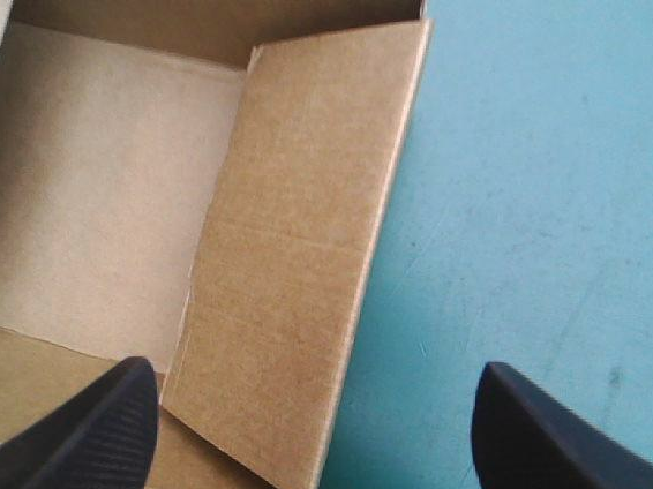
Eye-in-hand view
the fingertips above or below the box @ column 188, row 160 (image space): below
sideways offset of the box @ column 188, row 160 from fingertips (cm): left: 7.1
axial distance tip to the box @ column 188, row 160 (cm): 22.0
